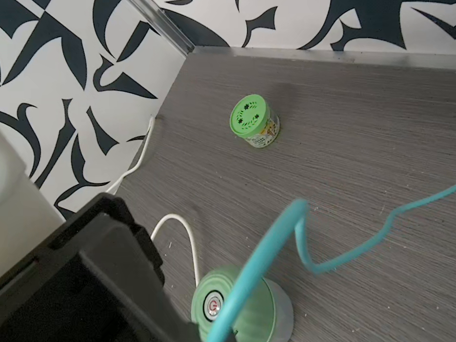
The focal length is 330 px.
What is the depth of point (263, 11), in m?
0.57
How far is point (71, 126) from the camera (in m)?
0.72
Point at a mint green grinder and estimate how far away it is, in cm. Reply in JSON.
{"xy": [263, 327], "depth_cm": 33.5}
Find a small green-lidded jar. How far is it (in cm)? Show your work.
Location: (253, 120)
Edge pixels: (237, 103), (273, 140)
Size in pixels = sqrt((273 - 237)**2 + (140 - 103)**2) = 52 px
Real size ~ 8.0 cm
Distance from the camera = focal length * real size / size in pixels = 330 * 8.0 / 52 = 50.8 cm
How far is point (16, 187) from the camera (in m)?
0.11
